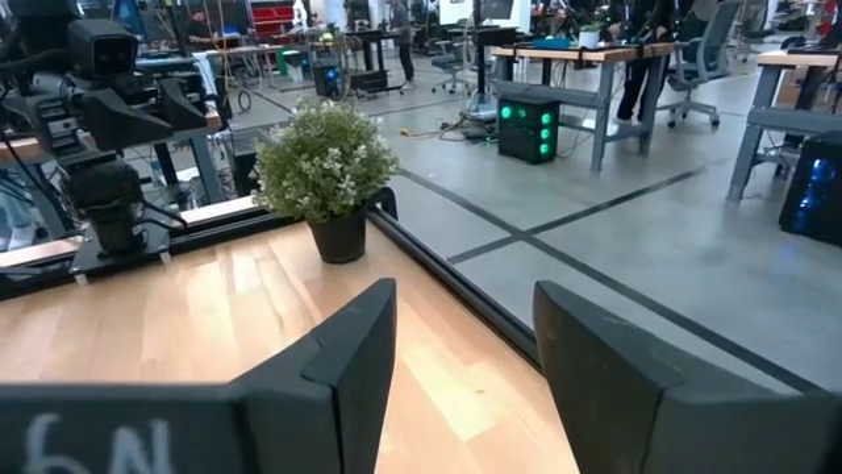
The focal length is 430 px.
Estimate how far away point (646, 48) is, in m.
3.030
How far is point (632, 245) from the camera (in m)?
2.223
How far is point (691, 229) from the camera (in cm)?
233.5
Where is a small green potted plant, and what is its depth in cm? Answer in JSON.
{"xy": [325, 163], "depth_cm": 50.5}
